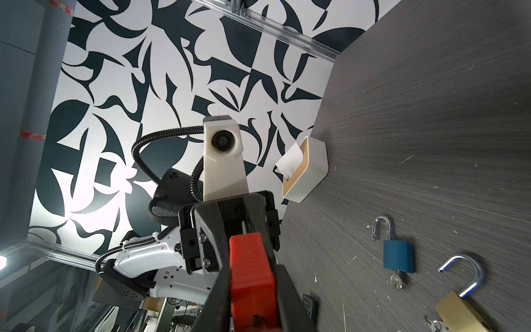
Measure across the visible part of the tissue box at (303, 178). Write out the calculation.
Real span ≈ 19.5 cm
Edges: (292, 200), (322, 142)
Span in the image = √((322 - 292)² + (200 - 142)²) = 65 px
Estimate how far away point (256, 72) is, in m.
0.731
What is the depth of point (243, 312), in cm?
7.0
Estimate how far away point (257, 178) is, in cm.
77.9
